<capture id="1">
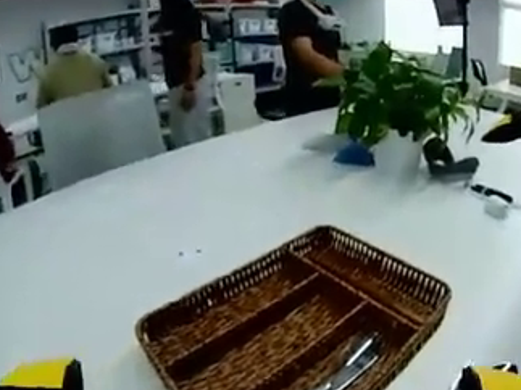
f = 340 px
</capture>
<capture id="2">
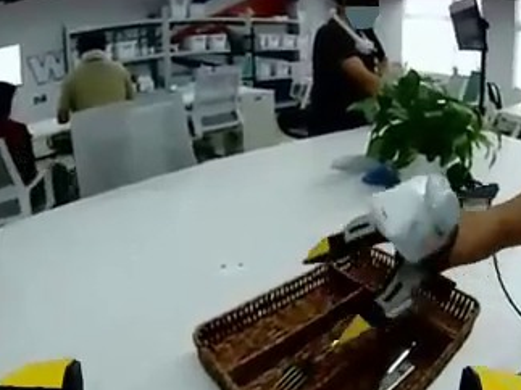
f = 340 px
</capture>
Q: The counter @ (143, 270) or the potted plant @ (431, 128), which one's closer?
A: counter
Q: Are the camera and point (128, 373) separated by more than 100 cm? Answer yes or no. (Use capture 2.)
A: No
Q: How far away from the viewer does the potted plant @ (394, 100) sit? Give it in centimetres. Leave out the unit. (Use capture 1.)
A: 72.6
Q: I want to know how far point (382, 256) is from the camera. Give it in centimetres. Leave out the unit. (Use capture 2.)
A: 56.3
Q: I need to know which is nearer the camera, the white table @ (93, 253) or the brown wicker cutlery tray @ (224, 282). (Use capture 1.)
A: brown wicker cutlery tray
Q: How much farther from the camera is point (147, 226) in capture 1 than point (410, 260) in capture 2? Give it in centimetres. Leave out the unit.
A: 41.2
